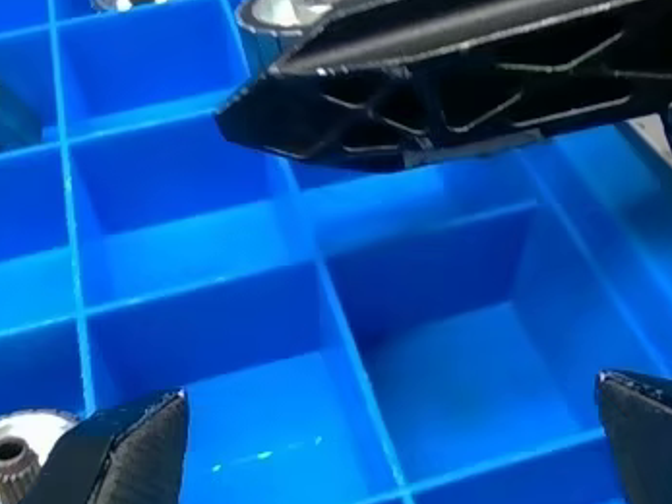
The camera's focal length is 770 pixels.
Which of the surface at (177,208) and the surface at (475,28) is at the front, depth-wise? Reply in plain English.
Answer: Between the surface at (177,208) and the surface at (475,28), the lens is nearest to the surface at (475,28).
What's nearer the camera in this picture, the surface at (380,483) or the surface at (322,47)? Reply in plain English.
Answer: In the depth comparison of the surface at (380,483) and the surface at (322,47), the closer one is the surface at (322,47).
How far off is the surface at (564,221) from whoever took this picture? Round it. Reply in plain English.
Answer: From where the picture was taken, the surface at (564,221) is about 17 centimeters away.
